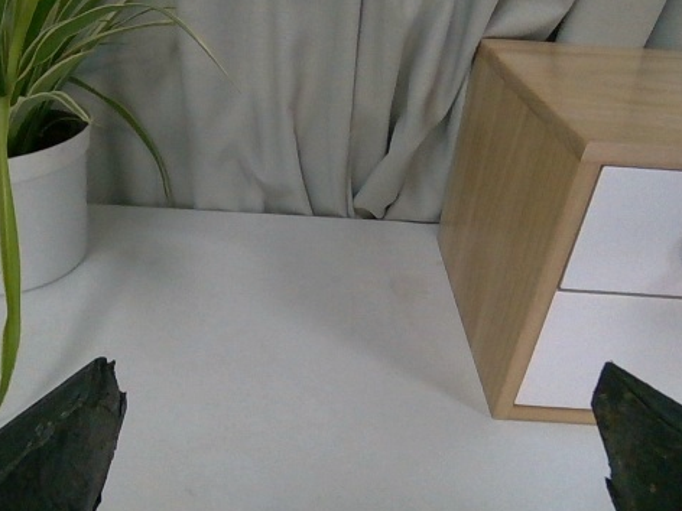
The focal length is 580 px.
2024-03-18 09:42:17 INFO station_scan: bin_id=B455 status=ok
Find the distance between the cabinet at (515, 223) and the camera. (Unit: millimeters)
418
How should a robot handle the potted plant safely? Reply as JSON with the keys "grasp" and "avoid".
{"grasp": "hold the pot firmly and keep it upright", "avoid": "pulling or crushing the long leaves"}
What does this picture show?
A white surface with a leafy plant in a pot on the left, a wooden unit with white drawer fronts on the right, pale curtain fabric behind, and dark gripper fingers at the lower edges.
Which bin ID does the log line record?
B455
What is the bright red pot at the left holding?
The pot is white, not red, and it holds a plant with long green leaves.
